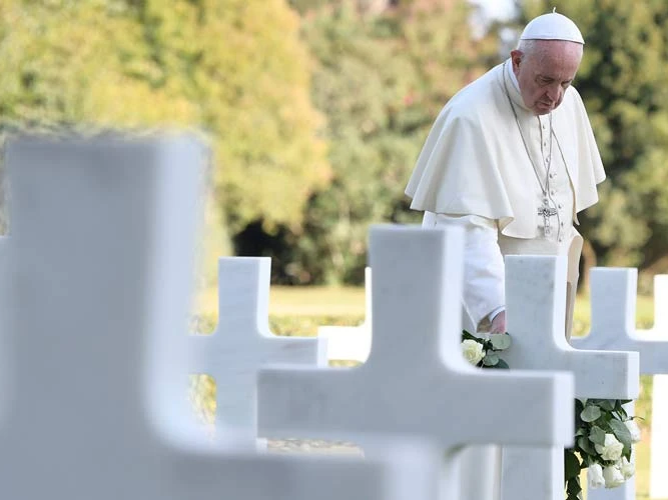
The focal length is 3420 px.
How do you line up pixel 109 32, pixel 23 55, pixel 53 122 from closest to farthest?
pixel 53 122 → pixel 23 55 → pixel 109 32

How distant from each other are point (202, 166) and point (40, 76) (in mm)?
52094

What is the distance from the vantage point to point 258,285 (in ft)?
34.1

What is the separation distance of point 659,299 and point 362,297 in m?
60.1

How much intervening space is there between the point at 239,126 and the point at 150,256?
72110 mm

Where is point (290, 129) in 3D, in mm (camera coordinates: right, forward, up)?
(-962, 76434, 2697)

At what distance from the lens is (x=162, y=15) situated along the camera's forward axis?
73609mm

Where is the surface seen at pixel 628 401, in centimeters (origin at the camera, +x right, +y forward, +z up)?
(90, 1049, -47)

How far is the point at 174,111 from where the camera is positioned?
6624 cm

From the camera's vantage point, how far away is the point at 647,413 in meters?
25.1

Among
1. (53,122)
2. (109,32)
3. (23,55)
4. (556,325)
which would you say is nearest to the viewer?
(53,122)

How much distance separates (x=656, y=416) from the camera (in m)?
16.6

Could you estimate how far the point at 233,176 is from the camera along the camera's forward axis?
75116 millimetres

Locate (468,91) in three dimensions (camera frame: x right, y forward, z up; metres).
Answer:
(0.42, 10.82, 0.50)

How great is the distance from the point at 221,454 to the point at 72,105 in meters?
53.4

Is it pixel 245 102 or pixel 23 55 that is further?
pixel 245 102

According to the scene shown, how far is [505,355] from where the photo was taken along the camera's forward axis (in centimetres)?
958

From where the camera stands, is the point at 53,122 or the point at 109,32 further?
the point at 109,32

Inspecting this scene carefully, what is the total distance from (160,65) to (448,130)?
6496 cm

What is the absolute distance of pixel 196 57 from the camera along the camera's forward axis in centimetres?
7661

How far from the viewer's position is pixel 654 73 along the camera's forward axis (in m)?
79.5

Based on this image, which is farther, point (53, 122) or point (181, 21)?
point (181, 21)

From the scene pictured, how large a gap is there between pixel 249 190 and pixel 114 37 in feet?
27.0
